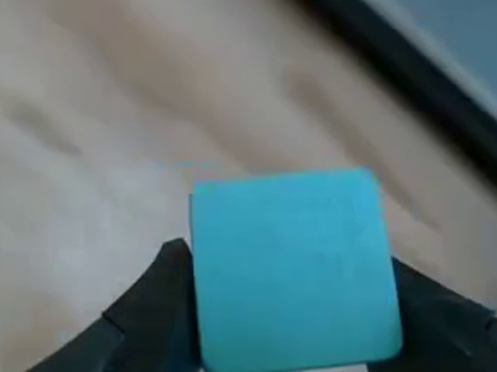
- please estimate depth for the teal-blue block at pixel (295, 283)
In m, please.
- 0.081 metres
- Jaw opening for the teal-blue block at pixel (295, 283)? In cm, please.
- 2.9 centimetres
